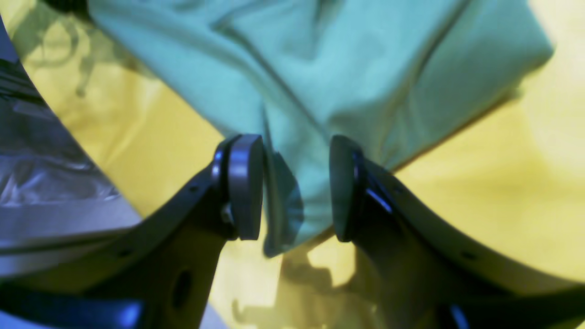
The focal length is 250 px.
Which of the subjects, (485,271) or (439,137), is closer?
(485,271)

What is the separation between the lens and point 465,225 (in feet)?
0.528

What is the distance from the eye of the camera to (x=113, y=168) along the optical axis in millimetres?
234

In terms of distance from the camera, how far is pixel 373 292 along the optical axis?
0.169 metres

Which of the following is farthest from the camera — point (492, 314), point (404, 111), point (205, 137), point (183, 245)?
point (205, 137)

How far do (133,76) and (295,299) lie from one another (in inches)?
9.78

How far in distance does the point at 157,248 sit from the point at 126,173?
0.209m

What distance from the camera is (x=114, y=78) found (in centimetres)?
24.8

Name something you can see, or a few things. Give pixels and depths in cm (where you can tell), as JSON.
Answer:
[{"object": "T-shirt", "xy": [343, 68]}, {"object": "yellow-orange cloth", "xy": [480, 183], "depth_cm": 16.2}]

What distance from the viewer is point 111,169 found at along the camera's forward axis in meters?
0.235

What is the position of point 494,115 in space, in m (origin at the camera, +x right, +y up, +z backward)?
(0.132, 0.032, -0.163)

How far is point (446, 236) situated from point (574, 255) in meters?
0.159

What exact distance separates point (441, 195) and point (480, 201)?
0.89 inches

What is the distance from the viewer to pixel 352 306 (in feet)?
0.561

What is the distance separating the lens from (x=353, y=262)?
174 mm

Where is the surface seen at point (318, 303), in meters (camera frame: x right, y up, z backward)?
(0.018, -0.098, -0.177)

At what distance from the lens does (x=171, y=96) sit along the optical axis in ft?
0.748

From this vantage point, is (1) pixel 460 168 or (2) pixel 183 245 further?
(1) pixel 460 168
